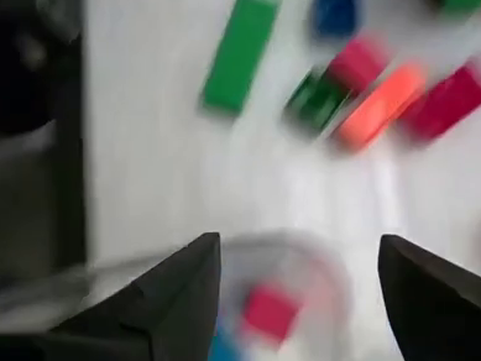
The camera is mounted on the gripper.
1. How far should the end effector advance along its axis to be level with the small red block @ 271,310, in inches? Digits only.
4.3
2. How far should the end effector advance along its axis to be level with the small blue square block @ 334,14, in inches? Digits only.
8.3
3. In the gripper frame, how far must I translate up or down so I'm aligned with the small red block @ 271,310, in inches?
down: 4.2
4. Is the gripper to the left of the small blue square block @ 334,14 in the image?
yes
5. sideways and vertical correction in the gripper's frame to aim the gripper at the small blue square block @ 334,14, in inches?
right: 1.4; up: 2.7
